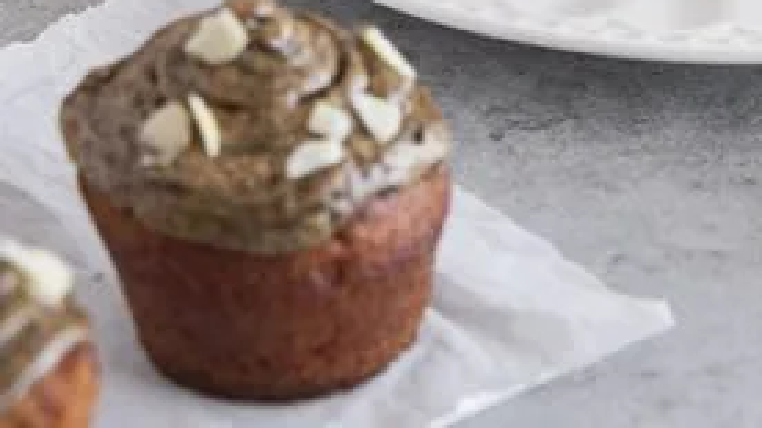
The depth of the coffee frosting swirl at (252, 131) is 72.5 centimetres.
The camera's distance to the cupcake at (266, 197) comes out to 71.9 centimetres.
Seen from the camera, the surface at (191, 211) lies at a depth of 72.1 centimetres.
Between the surface at (495, 81) and the surface at (379, 120), the one that lies farther from the camera is the surface at (495, 81).
